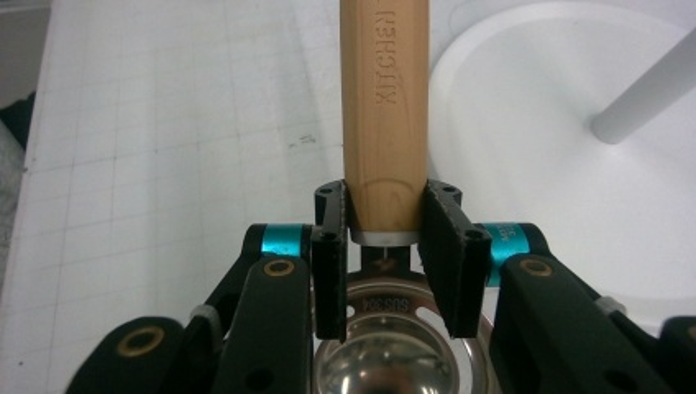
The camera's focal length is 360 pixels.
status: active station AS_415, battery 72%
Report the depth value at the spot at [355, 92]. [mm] 94
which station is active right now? AS_415
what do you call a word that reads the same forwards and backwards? a palindrome
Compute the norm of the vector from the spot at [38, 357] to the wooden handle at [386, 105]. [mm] 195
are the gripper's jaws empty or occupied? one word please occupied
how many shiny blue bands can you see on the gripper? there are two shiny blue bands.
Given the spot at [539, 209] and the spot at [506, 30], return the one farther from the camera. spot at [506, 30]
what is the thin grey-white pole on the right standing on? a round white base
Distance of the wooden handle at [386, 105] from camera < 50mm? No.
